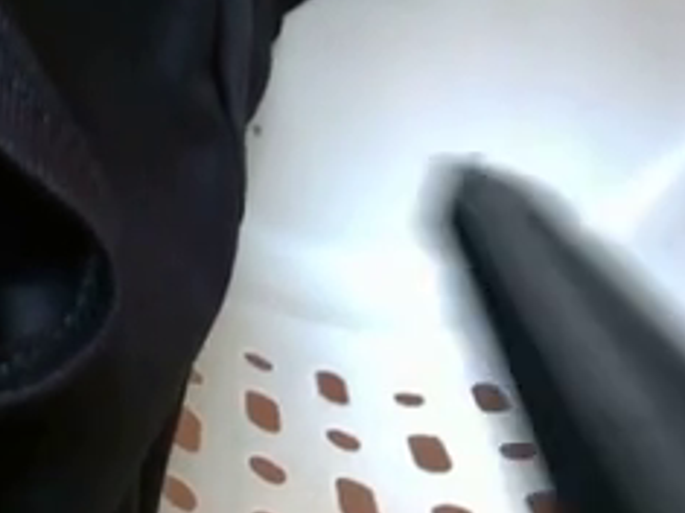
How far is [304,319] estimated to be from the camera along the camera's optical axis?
0.405m

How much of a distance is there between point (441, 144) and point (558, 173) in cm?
4.6

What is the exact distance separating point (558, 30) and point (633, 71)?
0.104 ft

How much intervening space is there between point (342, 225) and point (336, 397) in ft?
0.265

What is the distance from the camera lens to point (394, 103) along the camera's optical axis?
1.306 ft

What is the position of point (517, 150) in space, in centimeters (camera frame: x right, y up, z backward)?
(6.7, 4.3, -40.4)

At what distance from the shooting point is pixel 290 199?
40.4 centimetres

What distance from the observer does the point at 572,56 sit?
1.291 ft

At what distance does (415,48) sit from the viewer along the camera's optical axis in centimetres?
39.2

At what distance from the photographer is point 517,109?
1.312 feet

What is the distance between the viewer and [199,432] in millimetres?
301

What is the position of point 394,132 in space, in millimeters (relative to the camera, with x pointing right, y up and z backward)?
(20, 51, -402)

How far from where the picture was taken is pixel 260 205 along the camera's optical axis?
40.2 centimetres

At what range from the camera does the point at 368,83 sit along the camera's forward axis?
39.4 centimetres

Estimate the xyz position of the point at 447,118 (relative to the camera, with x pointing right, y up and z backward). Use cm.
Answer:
(4.0, 5.6, -40.1)
